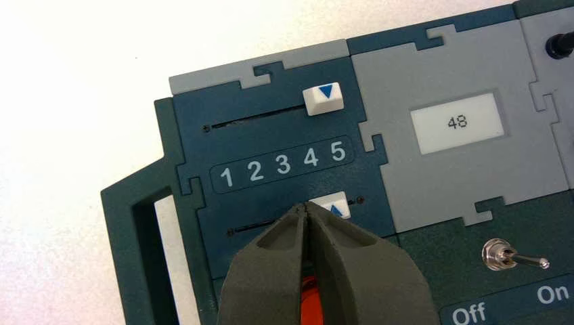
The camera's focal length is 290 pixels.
Depth-wise, of the top slider at (324, 99) and point (415, 293), the nearer is point (415, 293).
The range from the camera to point (308, 191) is 15.4 cm.
Point (459, 229) has a depth from the camera of 15.5 cm.
